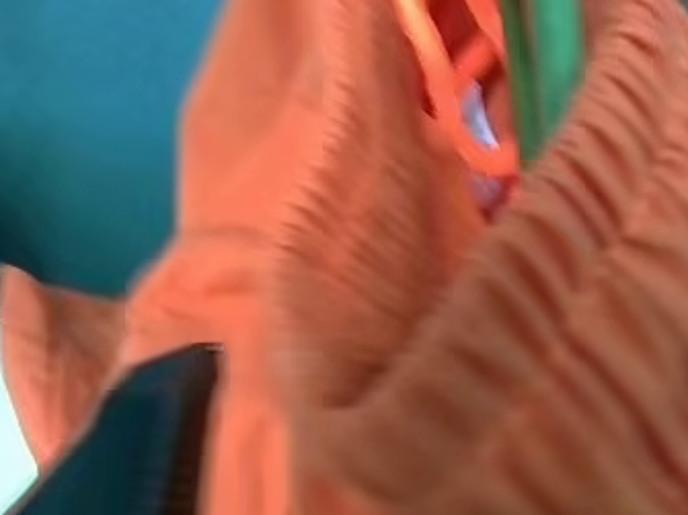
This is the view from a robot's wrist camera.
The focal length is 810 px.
point column 623, row 183 depth (from camera) = 6.5 cm.
d(point column 138, row 448, point column 660, row 87) = 5.6 cm.
point-to-point distance point column 668, row 109–point column 120, row 413 = 5.8 cm.
camera range to point column 138, row 448 = 7.4 cm.
point column 670, row 156 depth from viewpoint = 6.7 cm.
point column 668, row 109 distance from viewpoint = 6.9 cm.
range to point column 120, row 413 = 8.0 cm.
